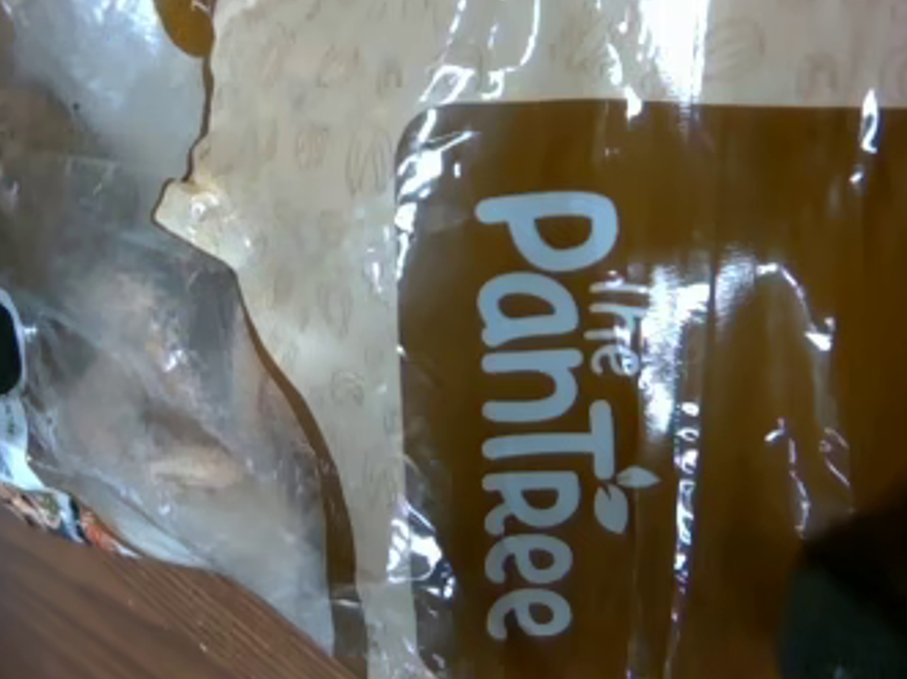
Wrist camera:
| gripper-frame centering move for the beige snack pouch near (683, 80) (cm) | 3.1 to the right, 5.3 up |
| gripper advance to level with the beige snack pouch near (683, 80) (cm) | 1.1 |
